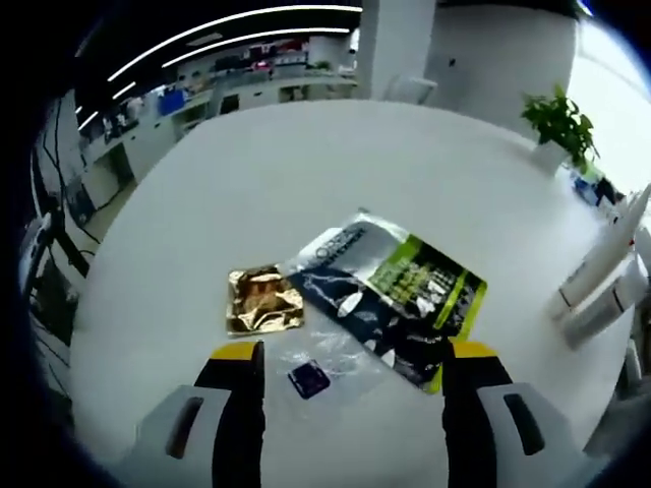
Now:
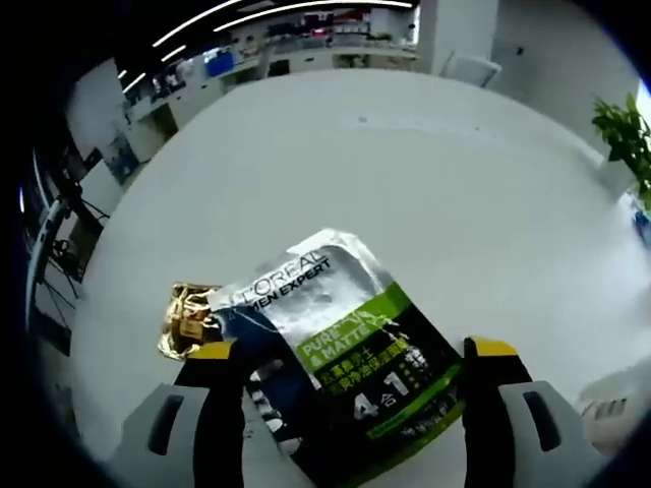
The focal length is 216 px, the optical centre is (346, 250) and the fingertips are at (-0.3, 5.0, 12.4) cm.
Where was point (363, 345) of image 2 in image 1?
[408, 268]
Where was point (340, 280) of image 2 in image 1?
[376, 238]
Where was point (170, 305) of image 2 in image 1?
[228, 290]
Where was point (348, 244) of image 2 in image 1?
[370, 219]
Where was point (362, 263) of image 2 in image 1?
[385, 228]
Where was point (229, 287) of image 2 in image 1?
[288, 262]
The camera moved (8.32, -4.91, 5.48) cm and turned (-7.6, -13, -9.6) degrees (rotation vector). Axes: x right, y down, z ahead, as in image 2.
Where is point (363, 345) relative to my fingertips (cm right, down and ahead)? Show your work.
Match in image 1: (408, 268)
Lens distortion: small
Corrected for the turn = (408, 268) rotated by (7.6, 13, 9.6) degrees = (463, 255)
Disparity in x = 463 - 363 = 100 px
Pixels from centre = 463 - 346 = 117 px
Depth = (focal length · move right - pixels from centre · move ahead) / disparity = (216 · 8.32 - 117 · 5.48) / 100 = (1797.12 - 641.16) / 100 = 1155.96 / 100 = 11.6 cm
Right of the camera ≈ 1.0 cm
Down from the camera ≈ 5.5 cm
Offset = (right, down, depth) - fingertips = (1.0, 5.5, 11.6) - (-0.3, 5.0, 12.4) = (1.3, 0.5, -0.8) cm
Between the fingers? yes
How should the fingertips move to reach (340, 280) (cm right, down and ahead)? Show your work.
Match in image 1: (376, 238)
Lens distortion: small
Corrected for the turn = (376, 238) rotated by (7.6, 13, 9.6) degrees = (434, 217)
Disparity in x = 434 - 340 = 94 px
Pixels from centre = 434 - 346 = 88 px
Depth = (focal length · move right - pixels from centre · move ahead) / disparity = (216 · 8.32 - 88 · 5.48) / 94 = (1797.12 - 482.24) / 94 = 1314.88 / 94 = 14.0 cm
Right of the camera = (x - centre x) · depth / focal length = (340 - 346) · 14.0 / 216 = -0.4 cm
Down from the camera = (y - centre y) · depth / focal length = (280 - 250) · 14.0 / 216 = 1.9 cm
Offset = (right, down, depth) - fingertips = (-0.4, 1.9, 14.0) - (-0.3, 5.0, 12.4) = (-0.1, -3.1, 1.6) cm
Between the fingers? no
